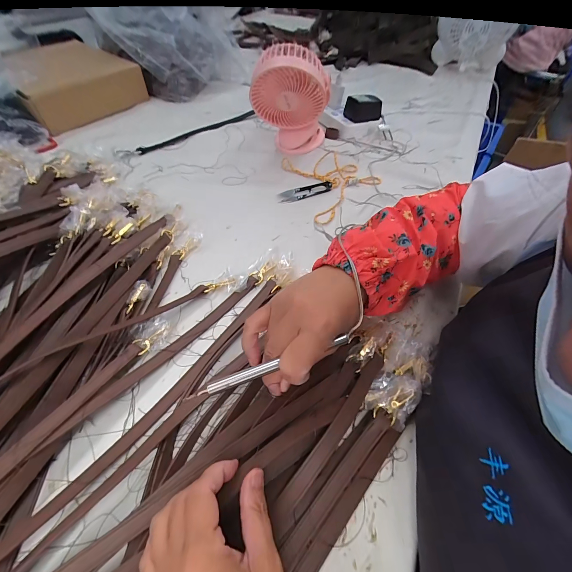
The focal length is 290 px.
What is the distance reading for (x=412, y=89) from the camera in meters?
0.820

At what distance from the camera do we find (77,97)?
0.818 m

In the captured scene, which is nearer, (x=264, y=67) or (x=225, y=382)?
(x=225, y=382)

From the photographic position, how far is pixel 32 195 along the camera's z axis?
440mm

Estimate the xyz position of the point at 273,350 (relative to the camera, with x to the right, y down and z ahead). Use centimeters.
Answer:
(-1.1, 5.4, 23.8)

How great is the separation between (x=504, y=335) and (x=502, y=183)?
0.176 metres

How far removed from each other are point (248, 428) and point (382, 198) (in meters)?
0.434

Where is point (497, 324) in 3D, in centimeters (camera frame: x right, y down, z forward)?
(16.2, 2.9, 21.9)

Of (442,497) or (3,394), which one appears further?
(3,394)

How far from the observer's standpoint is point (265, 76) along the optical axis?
46.8 cm

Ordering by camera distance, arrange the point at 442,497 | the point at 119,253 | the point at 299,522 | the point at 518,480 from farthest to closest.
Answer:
the point at 119,253, the point at 299,522, the point at 442,497, the point at 518,480

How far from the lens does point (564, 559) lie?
0.138 meters

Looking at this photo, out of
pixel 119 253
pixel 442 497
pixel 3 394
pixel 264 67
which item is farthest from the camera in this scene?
pixel 264 67

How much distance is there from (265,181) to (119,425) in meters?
0.447

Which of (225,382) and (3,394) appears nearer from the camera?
(225,382)

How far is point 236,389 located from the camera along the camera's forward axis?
31.8 centimetres

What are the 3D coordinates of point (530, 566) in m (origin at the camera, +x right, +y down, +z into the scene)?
(0.125, 0.144, 0.147)

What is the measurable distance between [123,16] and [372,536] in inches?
37.84

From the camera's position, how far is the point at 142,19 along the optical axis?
62.5 cm

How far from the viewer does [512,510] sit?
0.537 ft

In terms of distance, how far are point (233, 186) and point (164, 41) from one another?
36.8cm

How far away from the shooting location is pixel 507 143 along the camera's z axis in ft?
5.270

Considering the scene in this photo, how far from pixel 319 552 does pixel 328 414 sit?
0.103 metres
